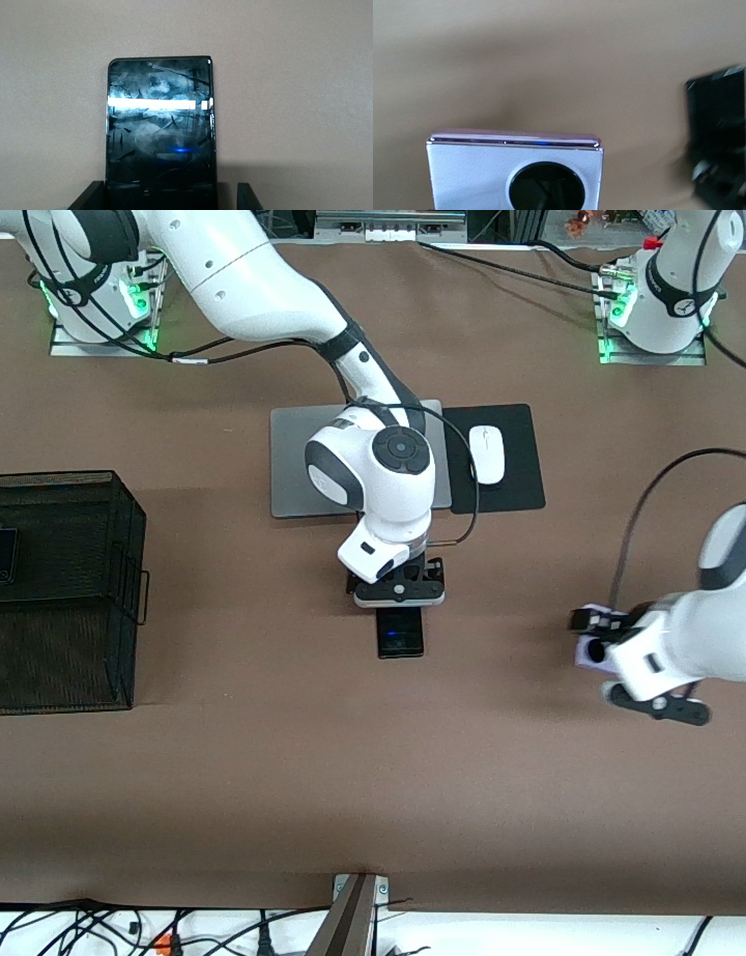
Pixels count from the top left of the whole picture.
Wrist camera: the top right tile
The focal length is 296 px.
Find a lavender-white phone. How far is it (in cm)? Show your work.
Position in the image: (515, 209)
Edge pixels: (435, 209), (597, 209)
Size in pixels = 597 - 435 = 162 px
Real size ≈ 7.3 cm
Distance from the camera = focal length · real size / size in pixels = 296 · 7.3 / 162 = 13.3 cm
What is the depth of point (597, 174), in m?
0.121
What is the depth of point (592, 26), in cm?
29.8
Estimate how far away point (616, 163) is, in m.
0.356
